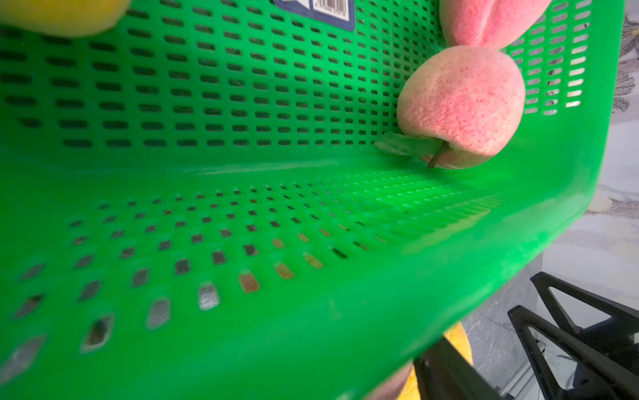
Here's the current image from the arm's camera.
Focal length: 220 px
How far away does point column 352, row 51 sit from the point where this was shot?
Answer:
Roughly 0.138 metres from the viewpoint.
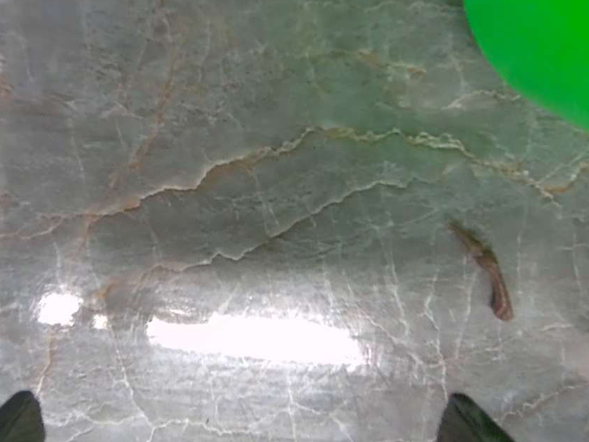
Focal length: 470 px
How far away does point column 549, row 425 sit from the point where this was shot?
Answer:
Roughly 0.165 metres from the viewpoint.
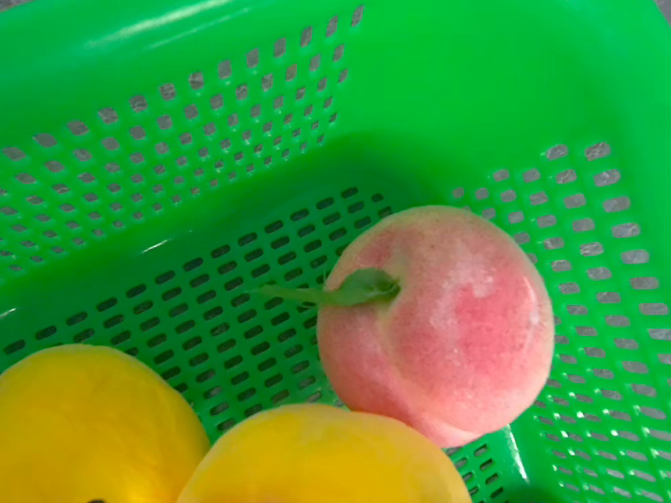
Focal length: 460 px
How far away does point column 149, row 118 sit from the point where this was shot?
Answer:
Roughly 0.113 metres from the viewpoint.
